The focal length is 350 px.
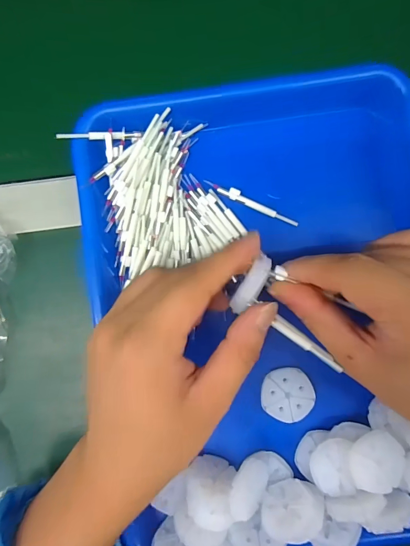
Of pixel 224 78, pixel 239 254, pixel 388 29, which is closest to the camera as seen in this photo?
pixel 239 254

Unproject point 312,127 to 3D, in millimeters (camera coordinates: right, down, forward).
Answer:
(84, -114, 277)

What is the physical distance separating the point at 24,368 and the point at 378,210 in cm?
30.0

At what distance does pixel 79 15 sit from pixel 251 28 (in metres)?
0.331

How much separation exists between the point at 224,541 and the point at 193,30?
81.8cm

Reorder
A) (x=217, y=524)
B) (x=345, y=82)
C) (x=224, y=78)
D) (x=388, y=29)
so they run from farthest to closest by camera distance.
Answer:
(x=224, y=78), (x=388, y=29), (x=345, y=82), (x=217, y=524)

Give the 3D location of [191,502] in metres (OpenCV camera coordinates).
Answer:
(-0.009, 0.154, 0.236)

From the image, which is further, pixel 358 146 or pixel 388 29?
pixel 388 29

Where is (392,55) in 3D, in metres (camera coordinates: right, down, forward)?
(0.359, -0.417, 0.676)

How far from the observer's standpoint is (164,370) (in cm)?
17.3

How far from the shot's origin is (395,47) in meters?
0.666

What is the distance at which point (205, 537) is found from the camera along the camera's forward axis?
231 mm

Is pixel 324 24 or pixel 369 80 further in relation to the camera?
pixel 324 24

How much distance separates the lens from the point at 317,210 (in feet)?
0.912

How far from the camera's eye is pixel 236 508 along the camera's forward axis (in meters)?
0.231

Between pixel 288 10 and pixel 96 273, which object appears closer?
pixel 96 273

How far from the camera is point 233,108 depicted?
0.275 metres

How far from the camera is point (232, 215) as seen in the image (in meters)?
0.270

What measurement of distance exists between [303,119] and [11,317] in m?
0.276

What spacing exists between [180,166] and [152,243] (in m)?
0.063

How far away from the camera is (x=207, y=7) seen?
69.1 centimetres

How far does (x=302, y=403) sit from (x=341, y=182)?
170mm

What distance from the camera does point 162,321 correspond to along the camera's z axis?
0.175 m
